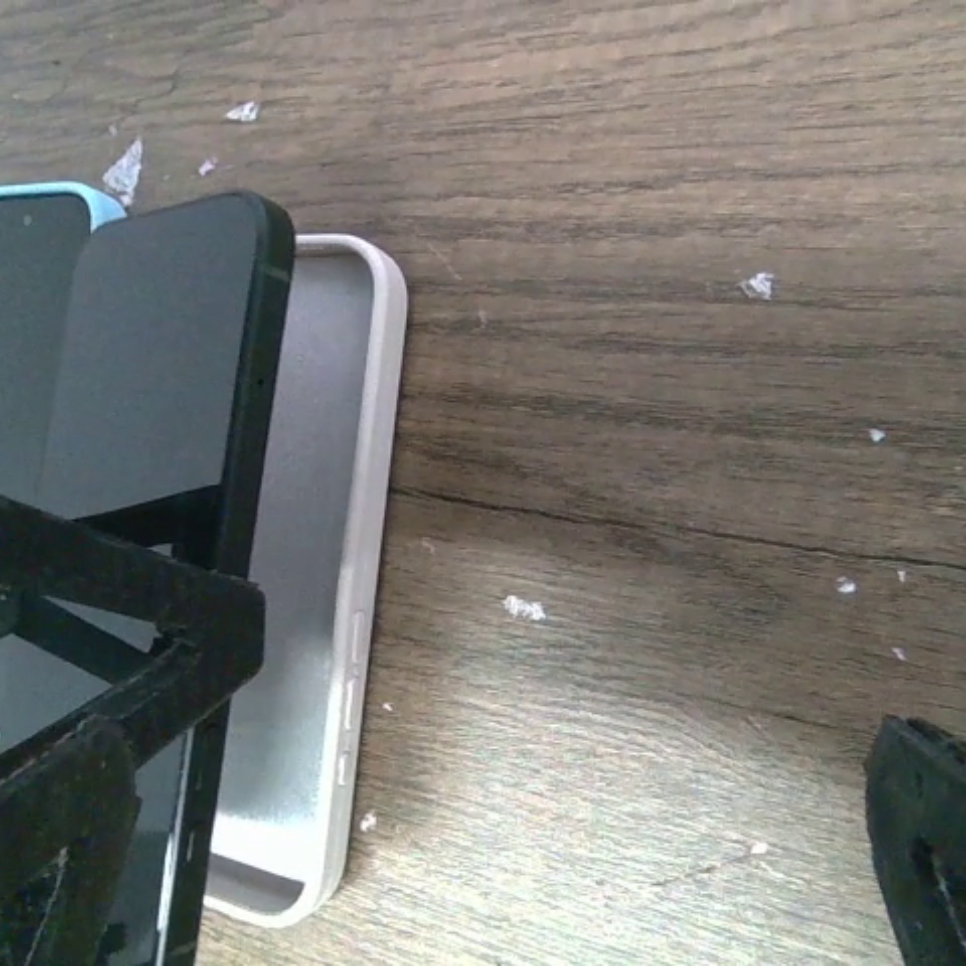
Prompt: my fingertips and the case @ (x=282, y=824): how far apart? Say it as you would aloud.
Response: one hundred five millimetres

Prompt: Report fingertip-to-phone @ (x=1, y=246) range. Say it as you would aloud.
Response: two hundred twelve millimetres

